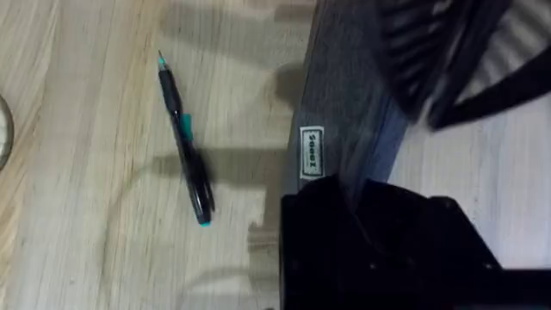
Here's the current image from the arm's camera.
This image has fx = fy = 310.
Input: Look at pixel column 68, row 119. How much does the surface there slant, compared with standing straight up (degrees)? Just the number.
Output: 90
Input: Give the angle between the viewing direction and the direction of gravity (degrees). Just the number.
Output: 6
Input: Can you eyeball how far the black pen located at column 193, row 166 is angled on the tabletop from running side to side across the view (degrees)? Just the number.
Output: 72
